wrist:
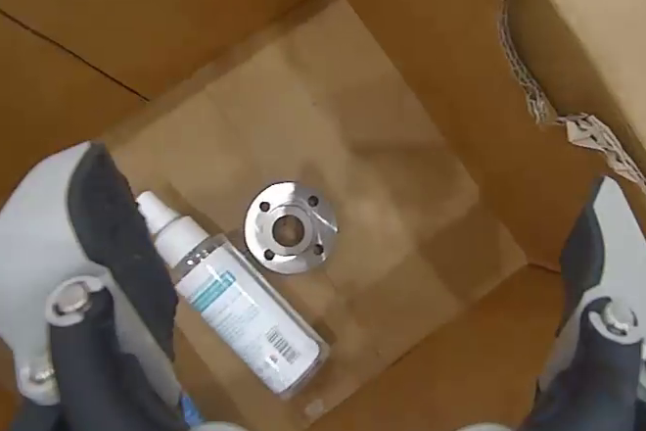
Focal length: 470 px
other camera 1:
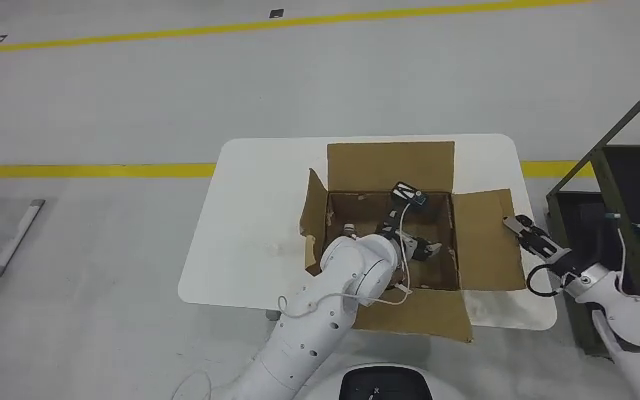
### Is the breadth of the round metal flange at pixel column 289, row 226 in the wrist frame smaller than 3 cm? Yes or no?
no

